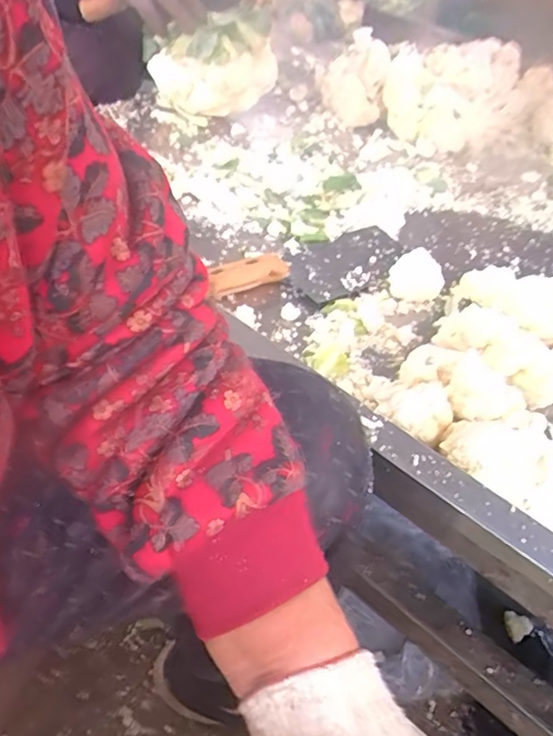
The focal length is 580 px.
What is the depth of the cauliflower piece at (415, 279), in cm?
67.7
